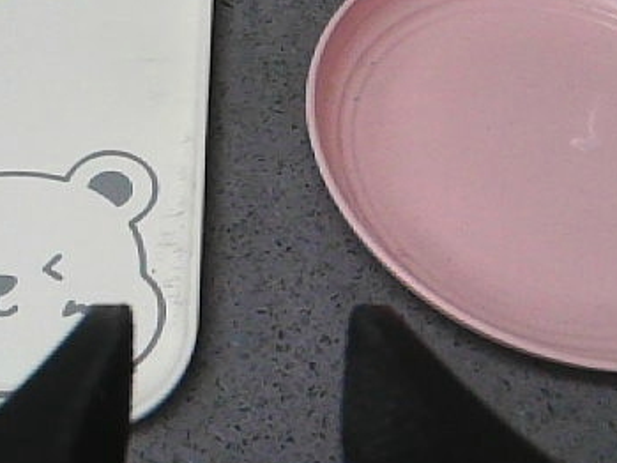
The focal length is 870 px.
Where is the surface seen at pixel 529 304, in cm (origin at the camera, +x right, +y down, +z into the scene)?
(7.6, 2.5, 31.5)

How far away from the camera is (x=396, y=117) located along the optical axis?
0.352m

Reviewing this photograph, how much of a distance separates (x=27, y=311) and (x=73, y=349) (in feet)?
0.663

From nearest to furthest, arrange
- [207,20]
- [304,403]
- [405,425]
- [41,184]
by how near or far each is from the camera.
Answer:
[405,425]
[304,403]
[41,184]
[207,20]

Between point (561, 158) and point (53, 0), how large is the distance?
22.3cm

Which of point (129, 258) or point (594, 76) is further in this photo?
point (594, 76)

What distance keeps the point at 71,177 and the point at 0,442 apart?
252 mm

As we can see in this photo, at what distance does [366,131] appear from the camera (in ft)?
1.133

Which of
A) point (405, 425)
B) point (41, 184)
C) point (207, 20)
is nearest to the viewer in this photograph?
point (405, 425)

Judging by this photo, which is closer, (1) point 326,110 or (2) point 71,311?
(2) point 71,311

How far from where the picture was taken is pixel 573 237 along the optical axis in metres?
0.333

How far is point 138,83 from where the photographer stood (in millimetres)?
352

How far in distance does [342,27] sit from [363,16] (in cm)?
1.4

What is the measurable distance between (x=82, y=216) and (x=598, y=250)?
18.9 cm

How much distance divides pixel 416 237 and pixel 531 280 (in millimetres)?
42

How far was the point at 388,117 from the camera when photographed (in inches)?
13.84

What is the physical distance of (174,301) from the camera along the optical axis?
30.4 centimetres

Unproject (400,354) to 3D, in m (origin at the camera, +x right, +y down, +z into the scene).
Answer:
(0.012, 0.016, 0.116)

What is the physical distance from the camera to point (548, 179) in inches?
13.61

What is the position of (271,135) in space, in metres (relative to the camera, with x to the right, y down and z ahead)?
(-0.015, -0.039, 0.350)

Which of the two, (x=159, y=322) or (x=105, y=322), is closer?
(x=105, y=322)

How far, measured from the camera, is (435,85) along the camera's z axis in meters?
0.362

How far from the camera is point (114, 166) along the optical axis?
33.1 centimetres
